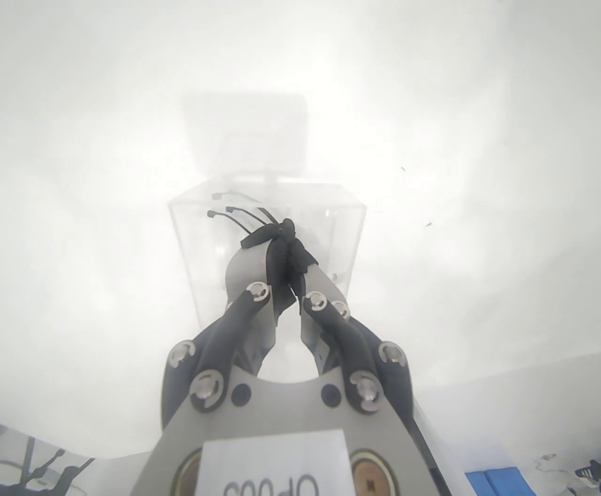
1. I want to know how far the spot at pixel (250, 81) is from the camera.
Roughly 110 mm.
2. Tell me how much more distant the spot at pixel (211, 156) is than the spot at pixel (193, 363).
Roughly 55 mm.
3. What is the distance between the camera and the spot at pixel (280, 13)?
Roughly 98 mm.
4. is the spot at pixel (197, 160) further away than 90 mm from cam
Yes.
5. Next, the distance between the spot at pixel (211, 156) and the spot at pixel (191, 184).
Roughly 23 mm.
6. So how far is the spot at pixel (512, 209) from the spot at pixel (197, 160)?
Roughly 216 mm.
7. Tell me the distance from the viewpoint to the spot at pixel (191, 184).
Roughly 134 mm.
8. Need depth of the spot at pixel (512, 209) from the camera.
Roughly 147 mm.
